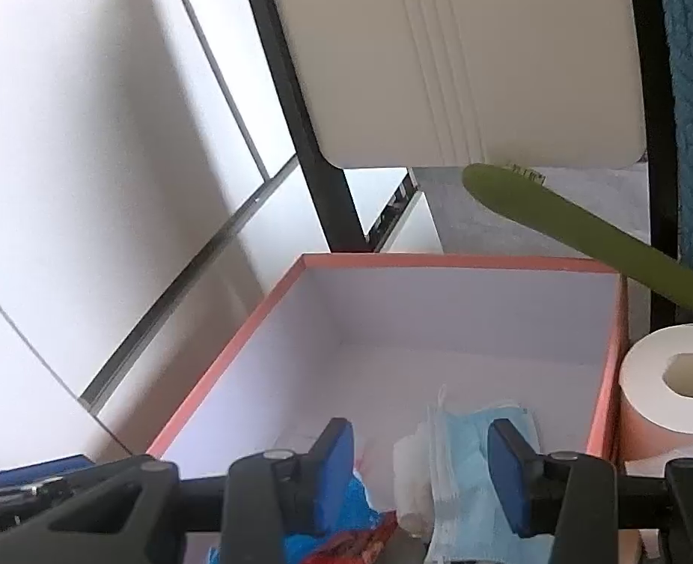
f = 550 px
Operator: Has pixel <270, 380> got more than 30 centimetres of space between it and the camera? True or false?
Robot: True.
Operator: distance from pixel <226, 127> to pixel <478, 174>?
Robot: Approx. 33.8 centimetres.
Operator: Can you see whether pixel <478, 174> or pixel <100, 433> is farther from the camera?
Robot: Pixel <100, 433>.
Operator: Does pixel <305, 290> sit beyond the 30 centimetres mark from the camera? True or false?
Robot: True.
